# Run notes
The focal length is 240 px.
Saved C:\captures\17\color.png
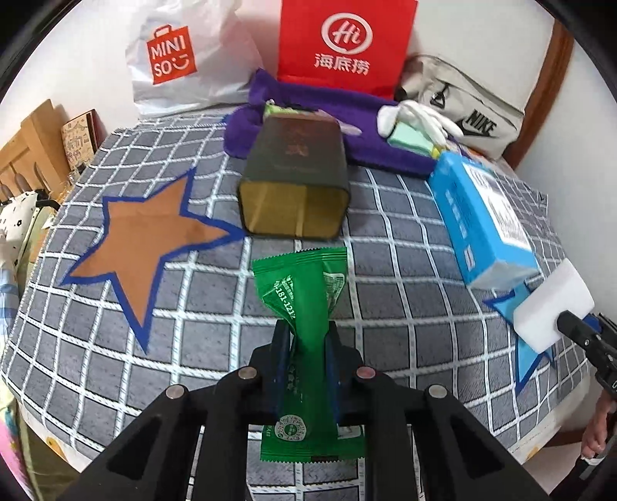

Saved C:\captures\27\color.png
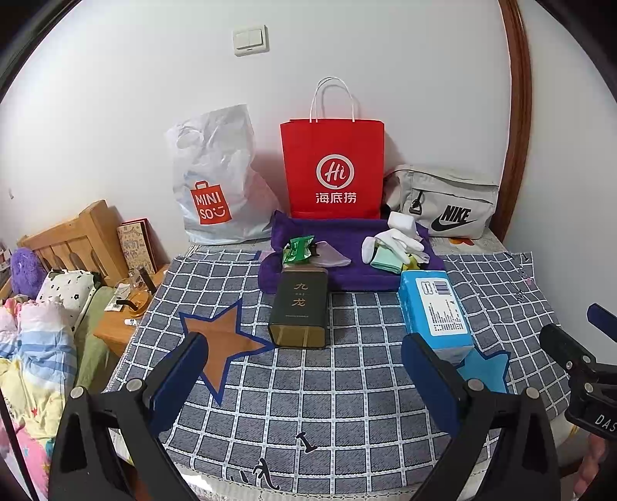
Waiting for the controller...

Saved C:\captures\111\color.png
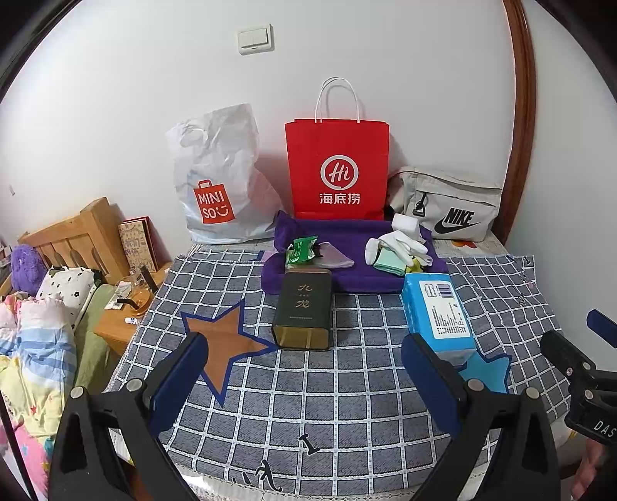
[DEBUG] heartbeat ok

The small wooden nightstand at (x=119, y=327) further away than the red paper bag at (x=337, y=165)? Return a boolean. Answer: true
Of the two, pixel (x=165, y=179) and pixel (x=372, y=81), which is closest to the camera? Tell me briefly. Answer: Pixel (x=372, y=81), by the look of it.
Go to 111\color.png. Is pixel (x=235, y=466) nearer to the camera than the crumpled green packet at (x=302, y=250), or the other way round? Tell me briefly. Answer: pixel (x=235, y=466)
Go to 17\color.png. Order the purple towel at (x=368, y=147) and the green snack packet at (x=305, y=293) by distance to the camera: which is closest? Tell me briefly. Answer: The closer one is the green snack packet.
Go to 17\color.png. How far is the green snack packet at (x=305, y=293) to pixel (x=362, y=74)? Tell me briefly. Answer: Approximately 42.2 cm.
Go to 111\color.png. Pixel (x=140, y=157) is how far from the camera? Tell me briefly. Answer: Maybe 57.6 cm.
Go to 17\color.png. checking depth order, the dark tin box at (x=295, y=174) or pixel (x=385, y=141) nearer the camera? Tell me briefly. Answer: Looks like the dark tin box at (x=295, y=174).
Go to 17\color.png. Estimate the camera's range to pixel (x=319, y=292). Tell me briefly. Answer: Approximately 11.9 cm.
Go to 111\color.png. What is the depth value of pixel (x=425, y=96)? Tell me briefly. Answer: Approximately 44.4 cm.
